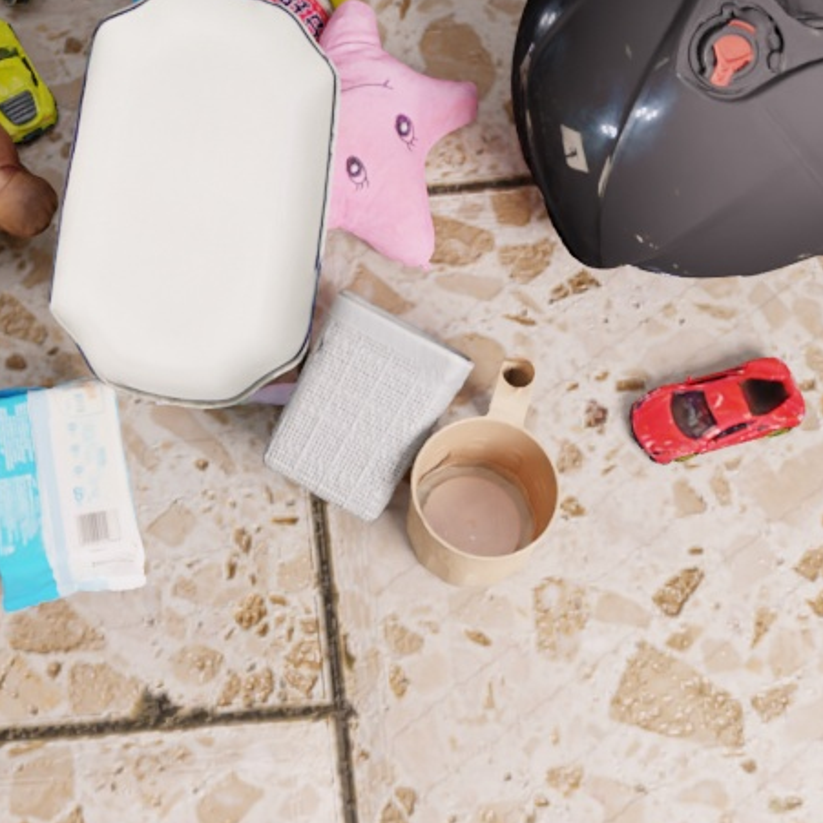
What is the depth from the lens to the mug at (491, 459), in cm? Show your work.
Opposite edges: (506, 360), (504, 577)
Real span parallel to the image plane ≈ 12.9 cm
Apparent span = √((506 − 504)² + (577 − 360)²) = 217 px
Focal length ≈ 1670 px
Depth = focal length × real span ÷ apparent span = 1670 × 12.9 ÷ 217 = 99.3 cm
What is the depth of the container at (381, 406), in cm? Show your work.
Opposite edges: (406, 324), (310, 493)
Real span parallel to the image plane ≈ 11.8 cm
Apparent span = √((406 − 310)² + (493 − 324)²) = 194 px
Depth = focal length × real span ÷ apparent span = 1670 × 11.8 ÷ 194 = 101.6 cm
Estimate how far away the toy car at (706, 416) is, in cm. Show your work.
Opposite edges: (632, 435), (797, 386)
Real span parallel to the image plane ≈ 10.7 cm
Apparent span = √((797 − 632)² + (435 − 386)²) = 172 px
Depth = focal length × real span ÷ apparent span = 1670 × 10.7 ÷ 172 = 103.9 cm
